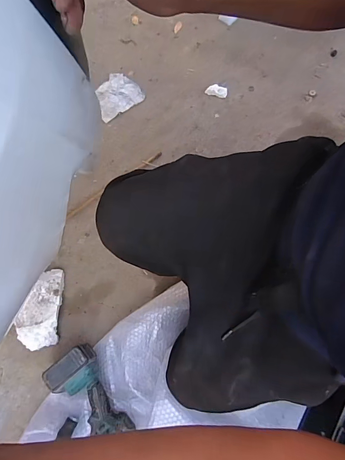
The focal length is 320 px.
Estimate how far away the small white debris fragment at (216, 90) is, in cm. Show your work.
Edges: (205, 90), (227, 95)
True size ≈ 7.2 cm
Size in the image = √((227 - 205)² + (95 - 90)²) = 23 px
Distance = focal length · true size / size in the image = 320 · 7.2 / 23 = 100.2 cm
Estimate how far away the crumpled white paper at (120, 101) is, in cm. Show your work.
Edges: (101, 119), (144, 93)
True size ≈ 15.8 cm
Size in the image = √((144 - 101)² + (119 - 93)²) = 50 px
Distance = focal length · true size / size in the image = 320 · 15.8 / 50 = 101.1 cm
